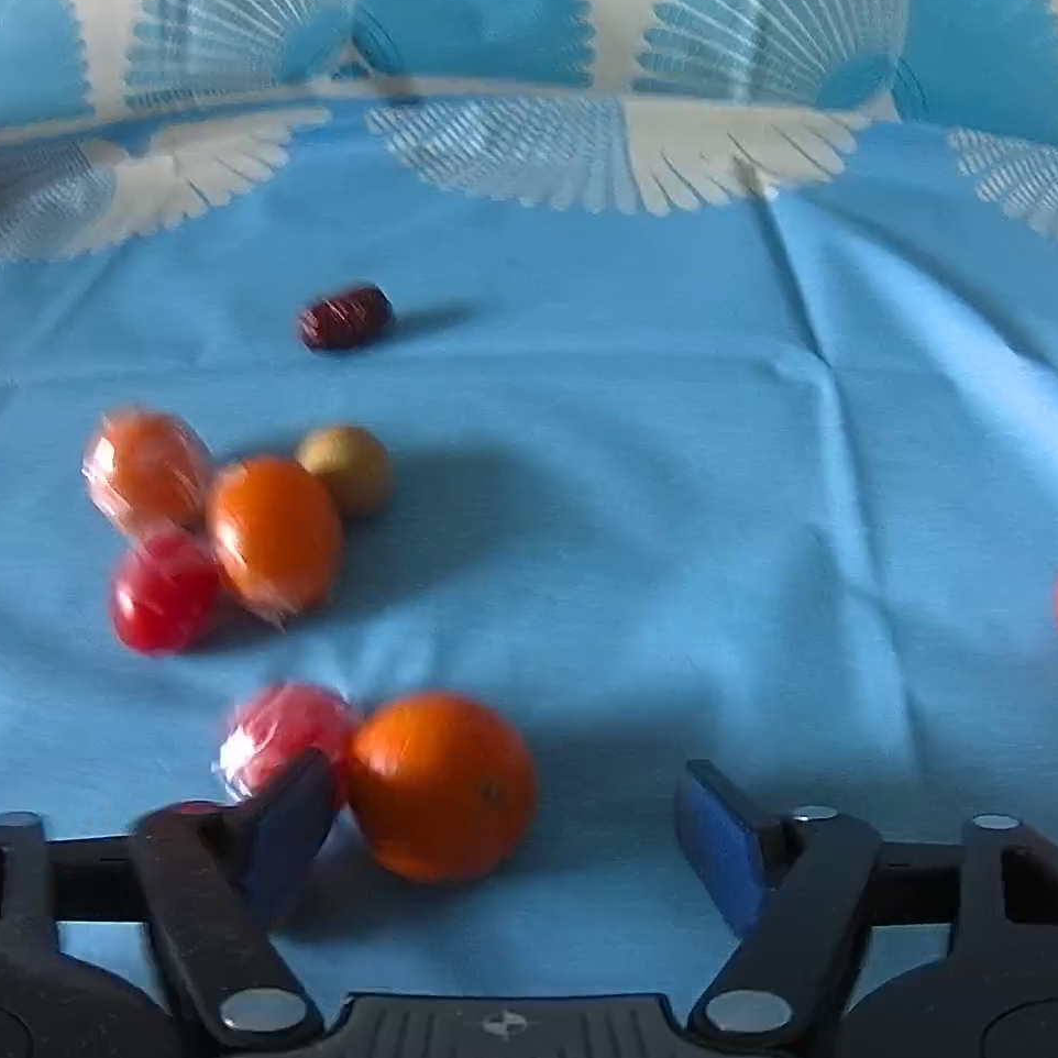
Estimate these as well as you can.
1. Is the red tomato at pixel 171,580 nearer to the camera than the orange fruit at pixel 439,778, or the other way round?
Should be the orange fruit.
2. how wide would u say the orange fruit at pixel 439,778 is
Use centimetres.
Best guess: 3.6 centimetres.
